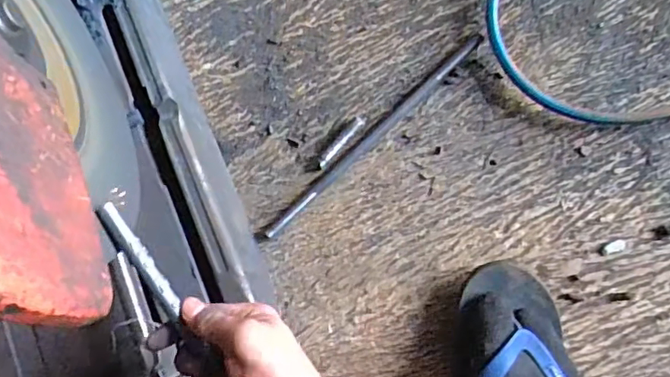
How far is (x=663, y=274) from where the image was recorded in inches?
20.02

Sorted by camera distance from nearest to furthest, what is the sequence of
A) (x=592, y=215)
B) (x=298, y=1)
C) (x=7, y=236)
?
(x=7, y=236)
(x=592, y=215)
(x=298, y=1)

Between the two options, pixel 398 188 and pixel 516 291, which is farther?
pixel 398 188

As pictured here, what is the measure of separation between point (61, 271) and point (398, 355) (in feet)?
1.15

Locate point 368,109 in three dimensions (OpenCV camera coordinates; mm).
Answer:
(35, -82, 563)

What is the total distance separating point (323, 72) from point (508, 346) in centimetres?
32.8

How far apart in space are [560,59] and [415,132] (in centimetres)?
16.5

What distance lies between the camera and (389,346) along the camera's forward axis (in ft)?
1.72

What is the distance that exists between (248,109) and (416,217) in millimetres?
212

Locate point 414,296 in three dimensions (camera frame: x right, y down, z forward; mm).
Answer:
(78, 107, 530)

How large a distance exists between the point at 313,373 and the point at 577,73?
405mm

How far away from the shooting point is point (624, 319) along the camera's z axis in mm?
506

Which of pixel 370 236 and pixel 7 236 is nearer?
pixel 7 236

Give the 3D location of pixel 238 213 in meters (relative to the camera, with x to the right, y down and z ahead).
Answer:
(-0.097, 0.025, 0.543)

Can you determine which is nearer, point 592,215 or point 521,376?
point 521,376

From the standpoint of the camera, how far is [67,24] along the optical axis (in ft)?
1.42

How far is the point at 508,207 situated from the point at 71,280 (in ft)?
1.33

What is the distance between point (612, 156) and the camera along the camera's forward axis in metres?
0.53

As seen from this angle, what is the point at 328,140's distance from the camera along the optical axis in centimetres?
56.2

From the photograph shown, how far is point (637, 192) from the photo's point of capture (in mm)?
521

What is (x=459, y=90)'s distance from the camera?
21.82 inches

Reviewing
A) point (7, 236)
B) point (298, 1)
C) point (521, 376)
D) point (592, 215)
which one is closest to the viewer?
point (7, 236)

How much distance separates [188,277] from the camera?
490 millimetres
